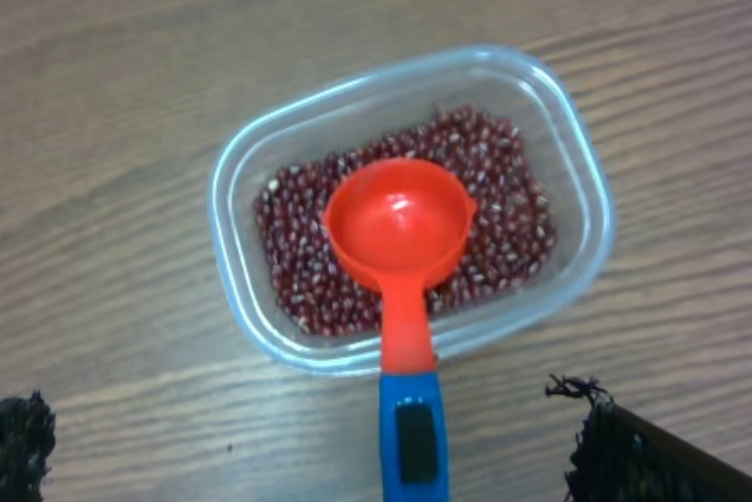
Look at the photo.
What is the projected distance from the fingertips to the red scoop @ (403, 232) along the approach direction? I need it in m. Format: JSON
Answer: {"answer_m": 0.16}
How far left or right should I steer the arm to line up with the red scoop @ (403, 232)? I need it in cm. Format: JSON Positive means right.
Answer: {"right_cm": 4}
